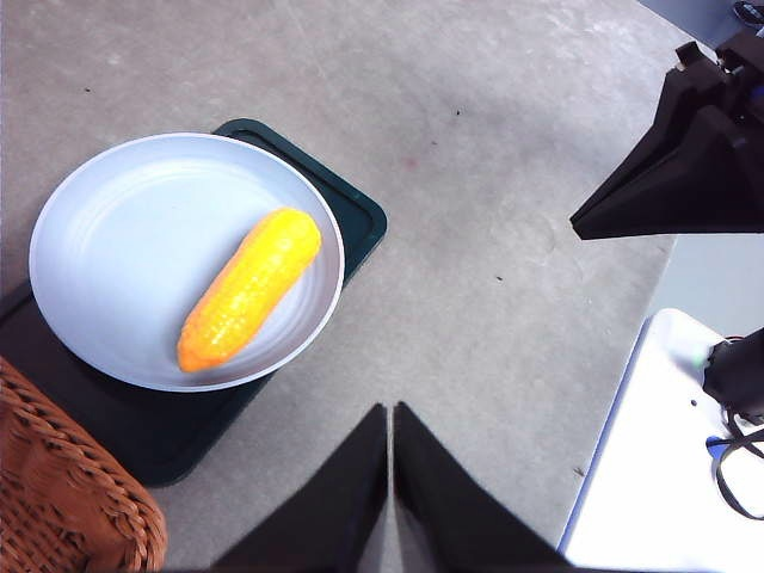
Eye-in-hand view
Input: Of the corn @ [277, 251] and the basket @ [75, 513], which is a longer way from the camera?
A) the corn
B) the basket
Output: A) the corn
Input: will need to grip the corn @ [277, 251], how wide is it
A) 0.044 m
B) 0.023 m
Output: A) 0.044 m
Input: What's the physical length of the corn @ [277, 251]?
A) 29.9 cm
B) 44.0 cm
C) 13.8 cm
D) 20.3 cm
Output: C) 13.8 cm
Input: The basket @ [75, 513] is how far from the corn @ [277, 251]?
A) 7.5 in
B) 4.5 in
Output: A) 7.5 in
